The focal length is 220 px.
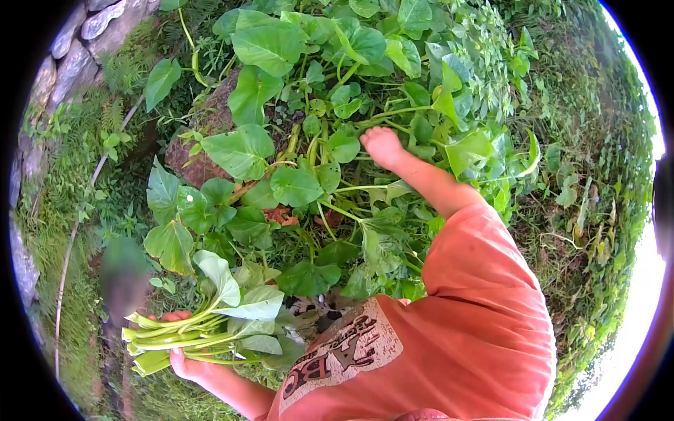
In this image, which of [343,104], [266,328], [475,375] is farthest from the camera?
[343,104]

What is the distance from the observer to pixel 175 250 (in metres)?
0.348

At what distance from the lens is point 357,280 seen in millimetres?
515

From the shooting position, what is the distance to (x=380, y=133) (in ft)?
1.555

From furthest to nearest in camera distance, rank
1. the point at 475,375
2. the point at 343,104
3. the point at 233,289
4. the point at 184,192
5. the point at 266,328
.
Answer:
the point at 343,104 > the point at 184,192 > the point at 266,328 > the point at 233,289 > the point at 475,375

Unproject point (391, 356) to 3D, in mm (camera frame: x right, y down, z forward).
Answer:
(59, 170, 201)

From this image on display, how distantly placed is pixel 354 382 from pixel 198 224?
389mm

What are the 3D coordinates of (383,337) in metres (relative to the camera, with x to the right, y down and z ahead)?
(0.056, 0.165, 0.237)

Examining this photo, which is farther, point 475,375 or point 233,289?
point 233,289

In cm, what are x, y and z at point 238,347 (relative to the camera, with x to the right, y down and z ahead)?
(-17.5, 23.9, 28.5)

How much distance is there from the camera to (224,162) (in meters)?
0.353

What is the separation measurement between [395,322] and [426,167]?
27.4 cm

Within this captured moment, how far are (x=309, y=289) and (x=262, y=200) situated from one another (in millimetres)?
221

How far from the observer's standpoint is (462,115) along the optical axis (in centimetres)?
37.0

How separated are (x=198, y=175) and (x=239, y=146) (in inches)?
9.19

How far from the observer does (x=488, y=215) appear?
10.42 inches

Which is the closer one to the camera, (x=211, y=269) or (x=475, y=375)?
(x=475, y=375)

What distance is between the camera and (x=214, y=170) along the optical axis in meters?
0.506

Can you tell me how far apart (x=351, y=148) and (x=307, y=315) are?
19.57 inches

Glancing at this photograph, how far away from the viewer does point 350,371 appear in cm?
20.4

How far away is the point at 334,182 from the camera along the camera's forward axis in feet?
1.454

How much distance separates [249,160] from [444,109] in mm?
391
